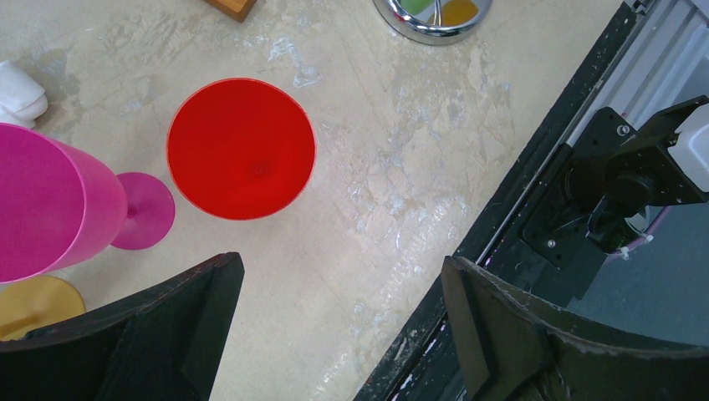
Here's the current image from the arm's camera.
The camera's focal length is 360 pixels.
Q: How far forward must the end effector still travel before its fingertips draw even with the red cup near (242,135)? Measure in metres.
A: approx. 0.134 m
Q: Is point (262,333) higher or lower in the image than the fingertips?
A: lower
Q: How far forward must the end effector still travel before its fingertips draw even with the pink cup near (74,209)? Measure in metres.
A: approx. 0.099 m
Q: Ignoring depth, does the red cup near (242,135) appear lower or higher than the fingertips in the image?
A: higher
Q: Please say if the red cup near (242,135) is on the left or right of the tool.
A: left
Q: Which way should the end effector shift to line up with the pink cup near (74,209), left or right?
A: left
